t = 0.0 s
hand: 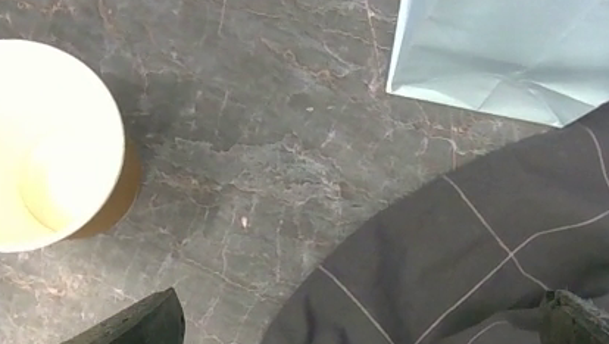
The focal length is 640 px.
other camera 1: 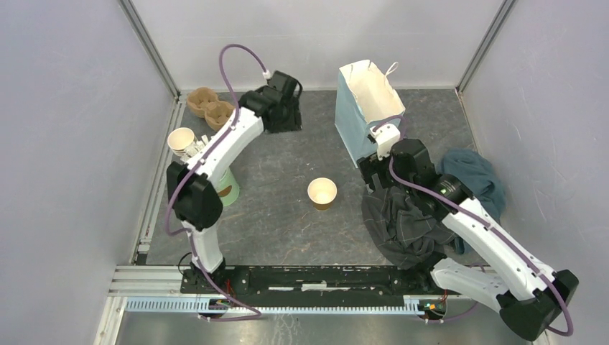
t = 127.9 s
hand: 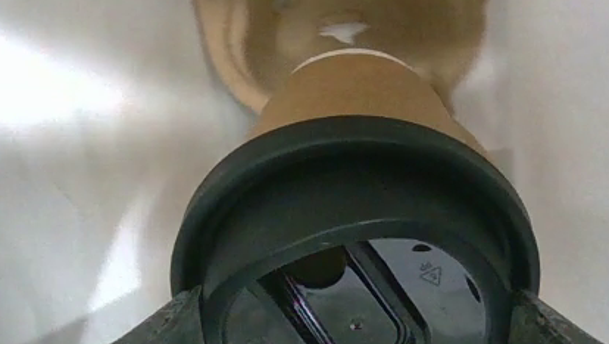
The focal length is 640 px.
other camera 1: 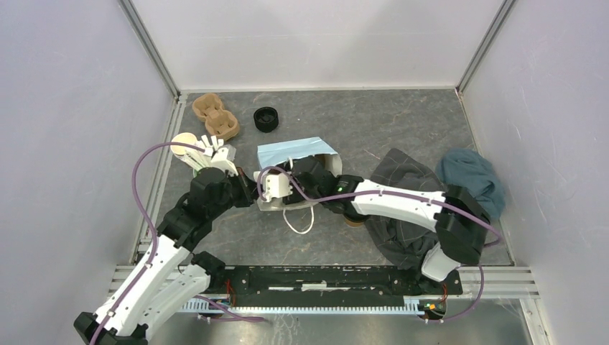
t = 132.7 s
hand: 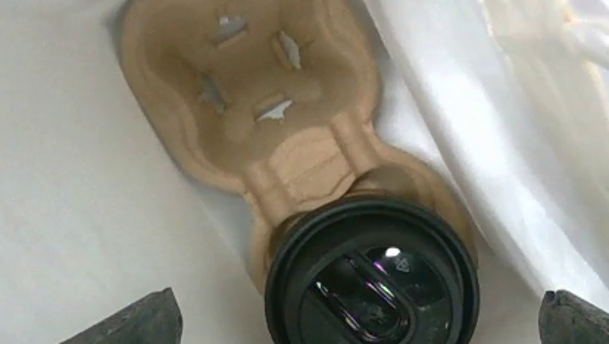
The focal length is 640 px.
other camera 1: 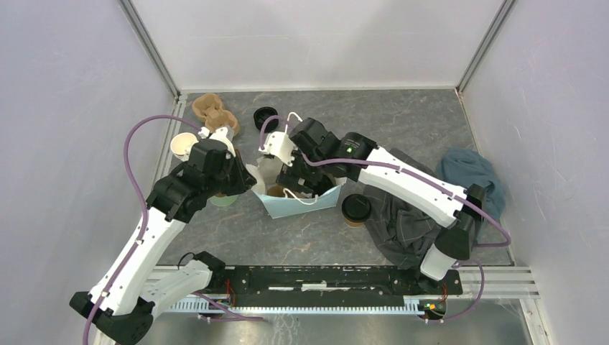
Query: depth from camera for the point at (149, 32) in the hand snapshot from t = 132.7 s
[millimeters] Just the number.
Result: 287
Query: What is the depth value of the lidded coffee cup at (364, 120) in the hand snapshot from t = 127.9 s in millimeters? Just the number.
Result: 144
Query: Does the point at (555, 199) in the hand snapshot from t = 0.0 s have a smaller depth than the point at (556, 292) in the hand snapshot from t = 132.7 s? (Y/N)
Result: N
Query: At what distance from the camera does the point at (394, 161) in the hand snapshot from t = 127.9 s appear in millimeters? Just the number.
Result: 140
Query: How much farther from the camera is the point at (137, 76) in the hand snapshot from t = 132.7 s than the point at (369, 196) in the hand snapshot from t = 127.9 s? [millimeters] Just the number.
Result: 156
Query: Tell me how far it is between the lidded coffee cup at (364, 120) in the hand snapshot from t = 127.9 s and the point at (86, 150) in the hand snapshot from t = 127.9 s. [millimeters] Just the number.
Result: 144
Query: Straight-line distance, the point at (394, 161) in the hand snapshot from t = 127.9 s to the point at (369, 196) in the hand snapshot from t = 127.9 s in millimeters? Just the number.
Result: 13
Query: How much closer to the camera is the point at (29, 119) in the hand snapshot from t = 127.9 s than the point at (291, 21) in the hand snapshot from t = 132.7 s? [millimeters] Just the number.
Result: 57
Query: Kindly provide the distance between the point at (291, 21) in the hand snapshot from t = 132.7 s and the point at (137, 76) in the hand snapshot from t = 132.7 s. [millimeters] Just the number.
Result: 72
